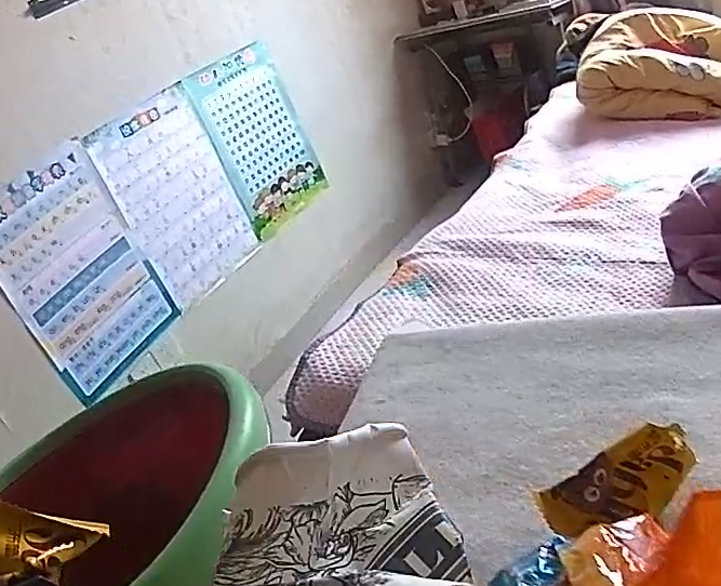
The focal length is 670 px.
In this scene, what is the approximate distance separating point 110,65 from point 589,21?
168.9cm

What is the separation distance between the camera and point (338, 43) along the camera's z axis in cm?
245.6

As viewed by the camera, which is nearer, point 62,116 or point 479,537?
point 479,537

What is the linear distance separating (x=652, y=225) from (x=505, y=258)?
0.291 meters

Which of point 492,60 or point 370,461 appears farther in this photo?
point 492,60

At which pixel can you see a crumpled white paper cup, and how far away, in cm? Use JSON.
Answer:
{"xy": [358, 565], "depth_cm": 11.2}

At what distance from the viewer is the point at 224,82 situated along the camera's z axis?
2.008 metres

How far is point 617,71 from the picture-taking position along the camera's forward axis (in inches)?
64.26

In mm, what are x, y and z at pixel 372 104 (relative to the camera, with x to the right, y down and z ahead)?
(45, -767, 2613)

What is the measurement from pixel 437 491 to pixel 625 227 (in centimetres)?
100.4

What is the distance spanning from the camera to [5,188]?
56.68 inches

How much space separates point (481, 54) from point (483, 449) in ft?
9.373

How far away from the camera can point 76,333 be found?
1581 mm

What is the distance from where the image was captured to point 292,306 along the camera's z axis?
7.282 ft

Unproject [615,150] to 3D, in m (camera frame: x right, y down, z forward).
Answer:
(0.611, -0.372, 1.527)

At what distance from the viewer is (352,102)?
98.89 inches

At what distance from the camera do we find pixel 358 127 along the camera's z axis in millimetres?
2531

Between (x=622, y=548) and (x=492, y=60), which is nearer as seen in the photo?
(x=622, y=548)
